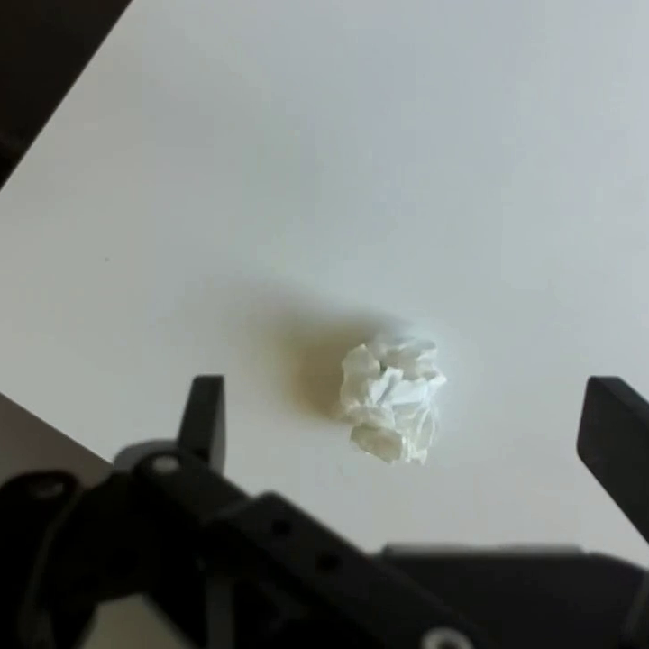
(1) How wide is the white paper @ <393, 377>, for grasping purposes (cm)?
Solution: 3.3cm
